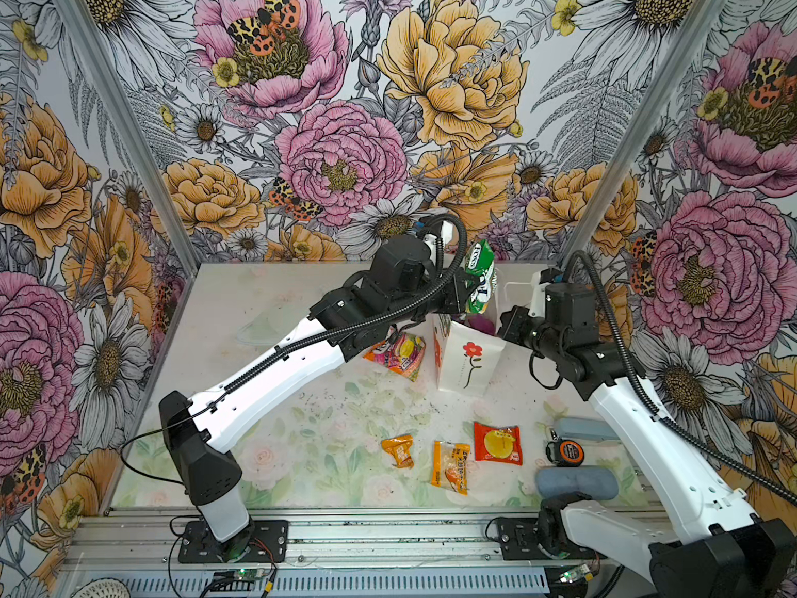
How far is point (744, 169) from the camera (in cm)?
69.9
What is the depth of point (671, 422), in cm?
46.5
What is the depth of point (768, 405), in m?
0.663
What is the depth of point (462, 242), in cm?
46.8
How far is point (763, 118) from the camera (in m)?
0.666
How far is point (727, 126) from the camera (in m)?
0.731
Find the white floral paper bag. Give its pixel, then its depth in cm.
(466, 356), 82.0 cm
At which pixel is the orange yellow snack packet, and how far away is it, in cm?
(450, 461), 83.6 cm
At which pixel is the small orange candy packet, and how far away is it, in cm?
(399, 447), 85.4 cm
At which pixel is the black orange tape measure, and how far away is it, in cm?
(566, 453), 83.4 cm
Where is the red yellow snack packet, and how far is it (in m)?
(503, 445), 0.863 m
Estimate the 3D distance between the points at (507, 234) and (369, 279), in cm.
83.7
